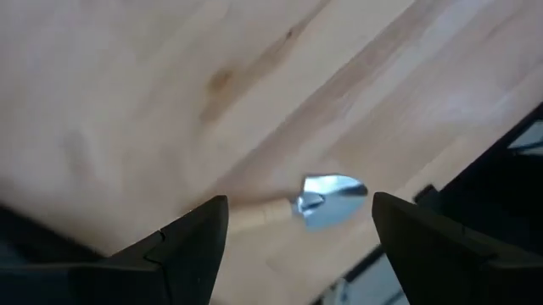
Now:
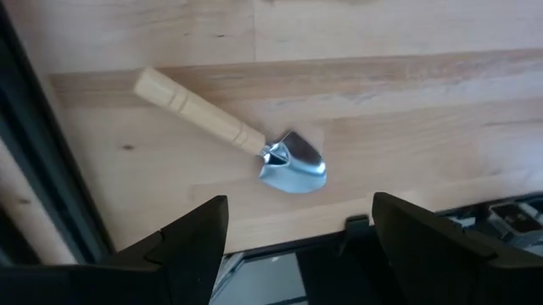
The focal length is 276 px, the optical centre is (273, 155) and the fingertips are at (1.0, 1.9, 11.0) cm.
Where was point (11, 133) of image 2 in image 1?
out of view
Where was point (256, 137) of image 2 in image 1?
[280, 206]
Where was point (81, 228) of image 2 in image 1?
out of view
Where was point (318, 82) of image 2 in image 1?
[298, 133]
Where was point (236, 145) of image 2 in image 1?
[269, 221]
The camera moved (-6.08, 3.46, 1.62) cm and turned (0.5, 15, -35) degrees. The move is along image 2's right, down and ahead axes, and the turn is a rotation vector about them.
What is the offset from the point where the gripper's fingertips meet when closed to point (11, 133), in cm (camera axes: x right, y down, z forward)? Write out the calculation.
Same point in image 1: out of view, so can't triangulate
Estimated depth ≈ 14.7 cm
Right of the camera ≈ -14.2 cm
Down from the camera ≈ -1.2 cm
From the fingertips = (right, down, depth) - fingertips = (-14.2, -1.2, 14.7) - (1.0, 1.9, 11.0) = (-15.2, -3.1, 3.7) cm
Is that point where the fingertips would close? no
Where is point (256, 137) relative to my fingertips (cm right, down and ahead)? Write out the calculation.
Same point in image 1: (280, 206)
Lens distortion: small
Without the rotation = (280, 206) rotated by (-0.5, -15, 35) degrees = (178, 183)
Disparity in x = 178 - 256 = -78 px
Pixels from centre = 178 - 273 = -95 px
Depth = (focal length × move right - pixels from centre × move ahead) / disparity = (276 × (-6.08) - (-95) × 1.62) / (-78) = (-1678.08 - (-153.9)) / (-78) = -1524.18 / (-78) = 19.5 cm
Right of the camera = (x - centre x) × depth / focal length = (256 - 273) × 19.5 / 276 = -1.2 cm
Down from the camera = (y - centre y) × depth / focal length = (137 - 155) × 19.5 / 276 = -1.3 cm
From the fingertips = (right, down, depth) - fingertips = (-1.2, -1.3, 19.5) - (1.0, 1.9, 11.0) = (-2.2, -3.2, 8.5) cm
Is that point where the fingertips would close? no
